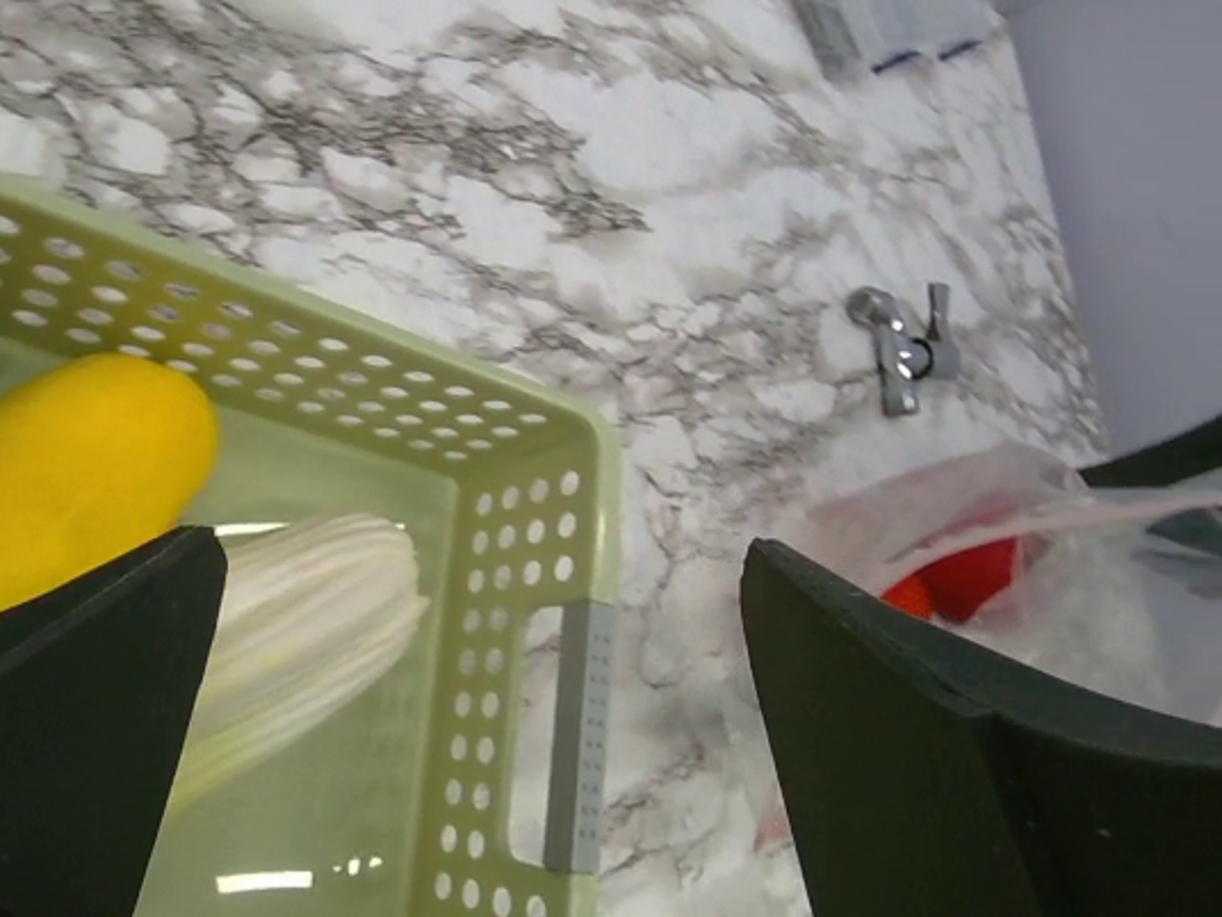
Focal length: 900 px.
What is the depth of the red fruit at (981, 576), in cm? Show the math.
Physical size ≈ 4.7 cm
Edge pixels: (933, 599), (1016, 561)
Size in the image = sqrt((1016 - 933)^2 + (599 - 561)^2) = 91 px
Depth = focal length * physical size / size in the image = 900 * 4.7 / 91 = 46.5 cm
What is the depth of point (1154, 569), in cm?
44.6
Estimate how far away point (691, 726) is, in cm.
41.0
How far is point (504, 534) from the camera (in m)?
0.33
